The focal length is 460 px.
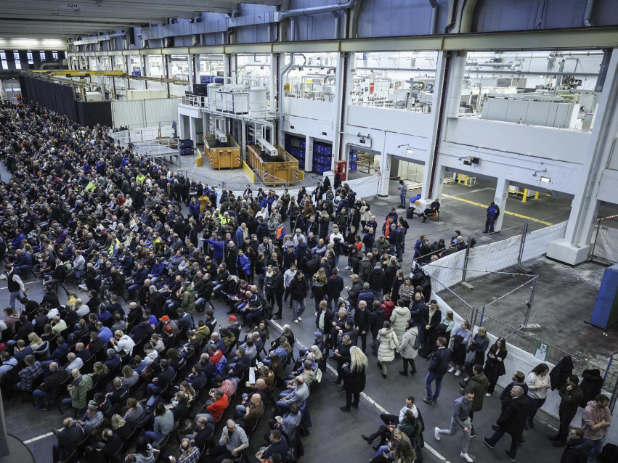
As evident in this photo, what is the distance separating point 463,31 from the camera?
1768cm

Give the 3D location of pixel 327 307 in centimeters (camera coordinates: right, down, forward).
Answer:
(38, 160, 962)

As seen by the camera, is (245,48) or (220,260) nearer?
(220,260)

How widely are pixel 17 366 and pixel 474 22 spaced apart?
1838 cm

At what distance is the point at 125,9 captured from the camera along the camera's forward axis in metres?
27.7

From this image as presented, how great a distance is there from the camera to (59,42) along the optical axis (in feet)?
231

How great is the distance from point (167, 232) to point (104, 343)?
5.97 metres

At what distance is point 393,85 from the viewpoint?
3570cm

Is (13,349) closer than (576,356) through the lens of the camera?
Yes

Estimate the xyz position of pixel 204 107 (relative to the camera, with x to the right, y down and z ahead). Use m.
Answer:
(-7.04, -8.37, 30.47)

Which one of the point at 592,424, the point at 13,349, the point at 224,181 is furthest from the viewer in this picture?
the point at 224,181

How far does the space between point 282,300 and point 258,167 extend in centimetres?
1383

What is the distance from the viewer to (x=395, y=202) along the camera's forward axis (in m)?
22.4

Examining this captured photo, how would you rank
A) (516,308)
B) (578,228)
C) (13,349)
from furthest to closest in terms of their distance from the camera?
(578,228), (516,308), (13,349)

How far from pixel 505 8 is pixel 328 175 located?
10.2 meters

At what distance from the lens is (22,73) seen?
52818mm

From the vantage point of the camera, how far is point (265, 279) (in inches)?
454

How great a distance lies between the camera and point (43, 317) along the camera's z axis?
30.7 ft

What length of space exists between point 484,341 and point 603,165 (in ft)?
31.3

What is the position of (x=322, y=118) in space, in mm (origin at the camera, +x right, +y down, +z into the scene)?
(721, -6324, 25555)

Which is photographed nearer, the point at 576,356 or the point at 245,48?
the point at 576,356

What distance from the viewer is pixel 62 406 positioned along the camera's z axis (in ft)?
27.3

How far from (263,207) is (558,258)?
413 inches
